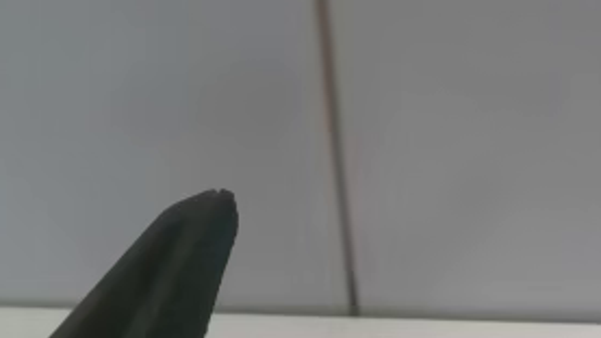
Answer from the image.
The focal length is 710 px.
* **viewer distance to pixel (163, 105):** 9.8 in
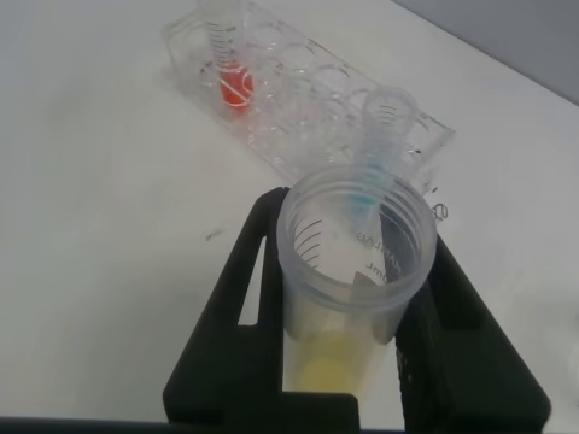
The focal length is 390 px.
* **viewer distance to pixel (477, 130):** 14.2 in
